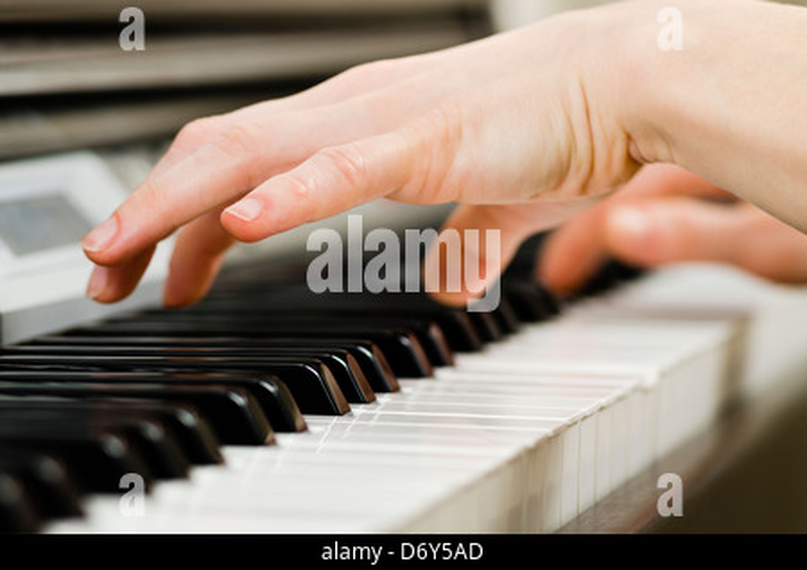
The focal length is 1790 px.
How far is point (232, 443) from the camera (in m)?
0.38
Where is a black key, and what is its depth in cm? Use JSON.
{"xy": [354, 346], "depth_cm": 43.5}
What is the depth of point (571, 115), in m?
0.46
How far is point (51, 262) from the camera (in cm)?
48.4
